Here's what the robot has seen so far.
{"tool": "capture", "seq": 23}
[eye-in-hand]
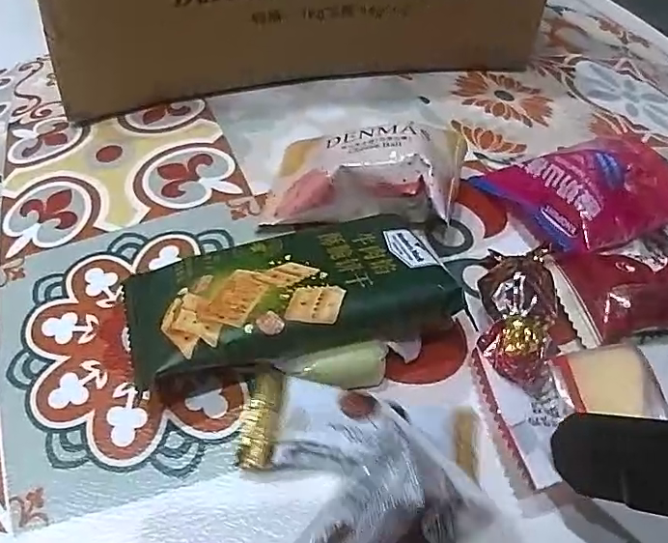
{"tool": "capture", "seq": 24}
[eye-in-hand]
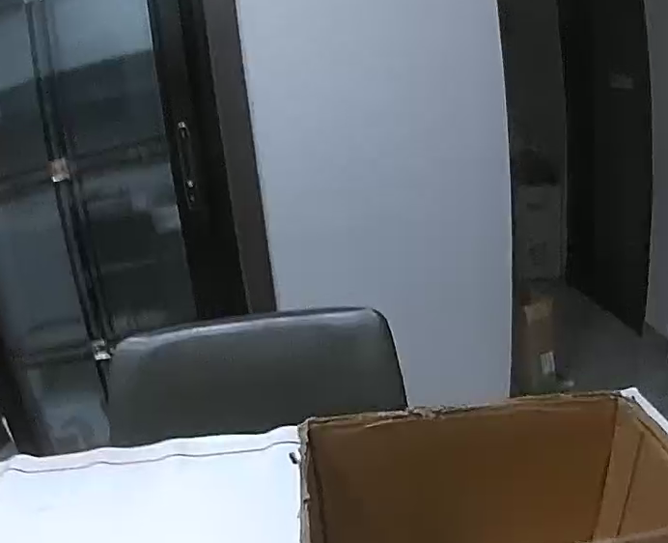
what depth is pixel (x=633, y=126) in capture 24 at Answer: 261.5 cm.
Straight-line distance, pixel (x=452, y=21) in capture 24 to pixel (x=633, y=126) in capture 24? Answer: 177.7 cm.
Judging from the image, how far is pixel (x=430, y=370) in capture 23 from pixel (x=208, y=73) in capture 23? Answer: 16.7 cm.
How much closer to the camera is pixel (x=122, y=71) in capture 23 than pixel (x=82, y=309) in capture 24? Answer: 129.1 cm.
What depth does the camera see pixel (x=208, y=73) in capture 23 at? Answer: 24.8 cm.
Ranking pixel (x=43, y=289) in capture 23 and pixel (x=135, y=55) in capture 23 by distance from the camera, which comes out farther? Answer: Pixel (x=135, y=55) in capture 23.
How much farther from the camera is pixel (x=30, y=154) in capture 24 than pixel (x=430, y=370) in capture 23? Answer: 124.1 cm.
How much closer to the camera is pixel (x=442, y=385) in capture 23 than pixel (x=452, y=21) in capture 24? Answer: 114.1 cm.
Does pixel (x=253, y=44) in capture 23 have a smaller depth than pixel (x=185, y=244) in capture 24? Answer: Yes.
